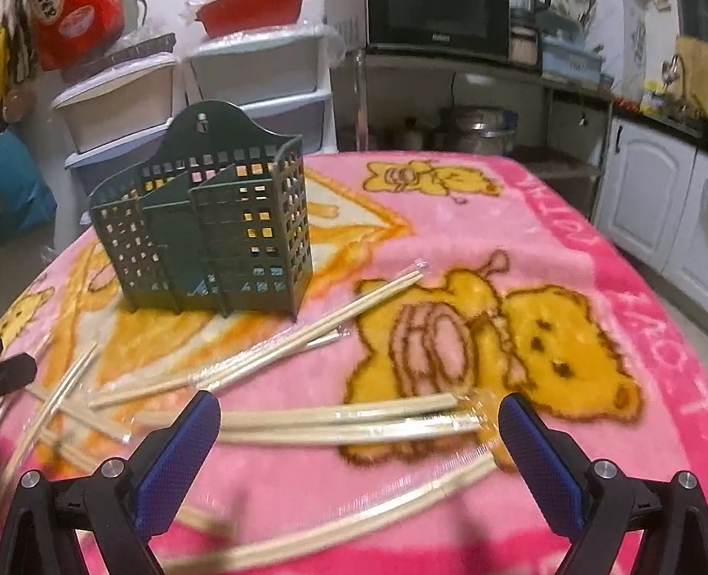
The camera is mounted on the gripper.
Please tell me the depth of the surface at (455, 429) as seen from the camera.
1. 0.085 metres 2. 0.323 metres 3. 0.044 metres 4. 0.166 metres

4. 0.166 metres

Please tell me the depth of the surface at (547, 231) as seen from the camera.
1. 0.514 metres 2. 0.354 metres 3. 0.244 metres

2. 0.354 metres

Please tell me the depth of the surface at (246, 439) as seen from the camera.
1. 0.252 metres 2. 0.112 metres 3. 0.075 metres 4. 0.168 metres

4. 0.168 metres

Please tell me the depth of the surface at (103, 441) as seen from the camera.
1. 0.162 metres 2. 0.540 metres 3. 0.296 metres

1. 0.162 metres

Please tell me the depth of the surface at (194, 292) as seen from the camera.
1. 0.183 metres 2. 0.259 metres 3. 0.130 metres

2. 0.259 metres

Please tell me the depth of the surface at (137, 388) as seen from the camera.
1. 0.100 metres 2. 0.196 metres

2. 0.196 metres

